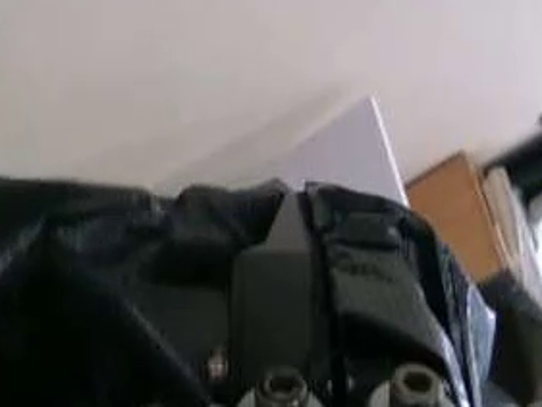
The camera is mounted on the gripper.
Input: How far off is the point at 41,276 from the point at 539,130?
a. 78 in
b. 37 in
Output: a. 78 in
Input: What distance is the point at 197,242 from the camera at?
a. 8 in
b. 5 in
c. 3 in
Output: b. 5 in
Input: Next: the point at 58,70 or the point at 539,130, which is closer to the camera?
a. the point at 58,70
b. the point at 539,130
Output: a. the point at 58,70
